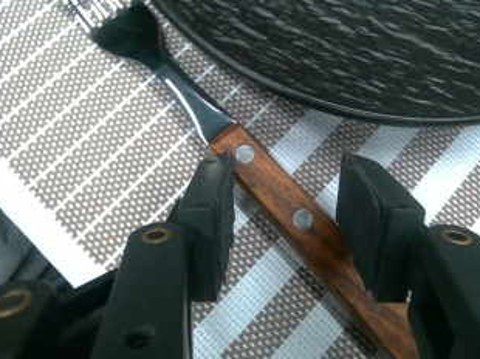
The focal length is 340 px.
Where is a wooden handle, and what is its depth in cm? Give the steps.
Location: (284, 198)
Opposite edges: (303, 259), (338, 229)
Span in pixels = sqrt((338 - 303)^2 + (259 - 229)^2) = 46 px
True span: about 1.3 cm
Depth = focal length * true span / span in pixels = 340 * 1.3 / 46 = 9.6 cm
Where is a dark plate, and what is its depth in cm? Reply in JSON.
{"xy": [390, 54], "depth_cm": 11.1}
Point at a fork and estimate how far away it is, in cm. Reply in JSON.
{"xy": [120, 22], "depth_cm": 12.8}
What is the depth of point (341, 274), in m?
0.089
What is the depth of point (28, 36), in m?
0.126
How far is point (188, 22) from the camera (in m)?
0.103
